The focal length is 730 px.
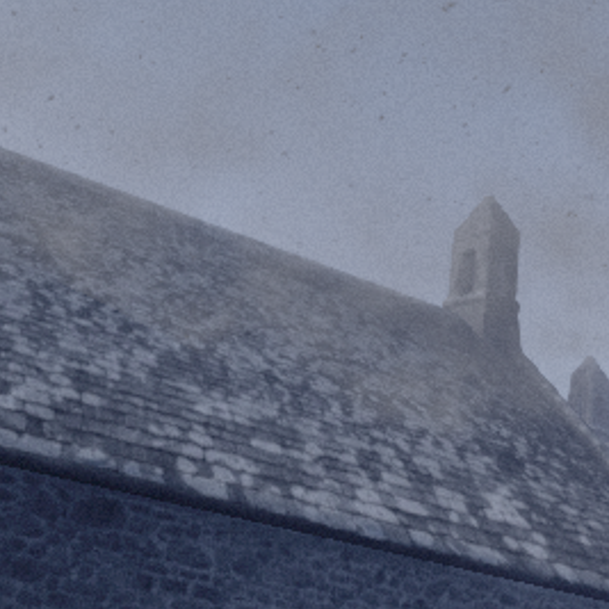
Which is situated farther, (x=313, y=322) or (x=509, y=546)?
(x=313, y=322)

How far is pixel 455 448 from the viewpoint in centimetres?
1554

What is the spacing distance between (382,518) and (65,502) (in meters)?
5.01

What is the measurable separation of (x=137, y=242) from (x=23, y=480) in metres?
7.19

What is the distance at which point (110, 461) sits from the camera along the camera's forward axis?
1027cm

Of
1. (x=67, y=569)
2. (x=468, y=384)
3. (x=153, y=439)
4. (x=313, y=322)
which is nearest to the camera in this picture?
(x=67, y=569)

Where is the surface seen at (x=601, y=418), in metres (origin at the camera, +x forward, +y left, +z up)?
(38.67, -14.30, -5.09)

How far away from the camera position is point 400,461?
14.1 m

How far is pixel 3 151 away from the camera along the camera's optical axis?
1614 cm

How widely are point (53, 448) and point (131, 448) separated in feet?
3.82

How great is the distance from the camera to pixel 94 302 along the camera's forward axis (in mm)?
13063

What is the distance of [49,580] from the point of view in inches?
385

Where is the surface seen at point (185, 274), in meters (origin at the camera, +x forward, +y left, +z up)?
(15.80, 2.60, 0.72)

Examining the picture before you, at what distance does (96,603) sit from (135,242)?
7848 mm

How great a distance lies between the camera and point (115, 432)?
35.4ft

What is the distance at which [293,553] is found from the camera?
11.5m

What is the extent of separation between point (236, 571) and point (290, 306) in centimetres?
703

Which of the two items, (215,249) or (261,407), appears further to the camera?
(215,249)

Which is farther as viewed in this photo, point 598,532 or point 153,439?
point 598,532

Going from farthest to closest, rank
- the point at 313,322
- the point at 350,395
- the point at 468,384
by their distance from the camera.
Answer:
the point at 468,384
the point at 313,322
the point at 350,395

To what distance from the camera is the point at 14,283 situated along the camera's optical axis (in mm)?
12291

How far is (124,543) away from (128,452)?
3.67ft

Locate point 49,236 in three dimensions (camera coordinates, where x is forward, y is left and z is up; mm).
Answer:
(14276, 5132, 1408)
